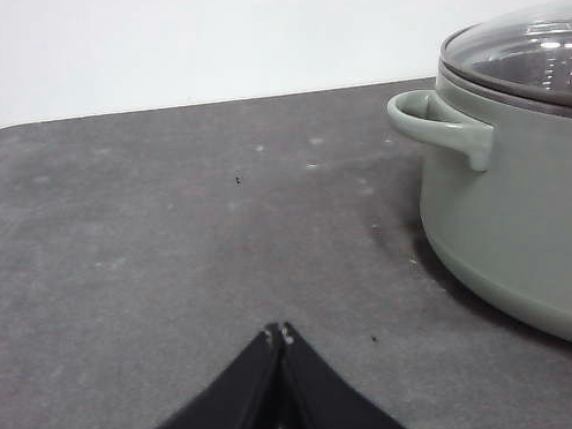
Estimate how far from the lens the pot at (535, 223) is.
10.2 in
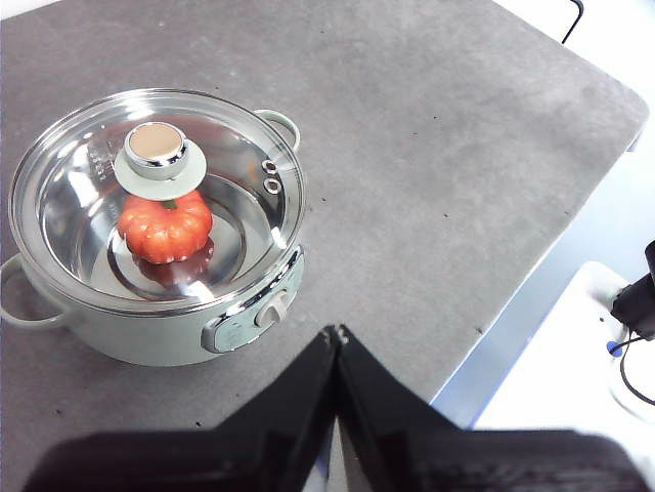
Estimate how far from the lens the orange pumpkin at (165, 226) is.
15.8 in
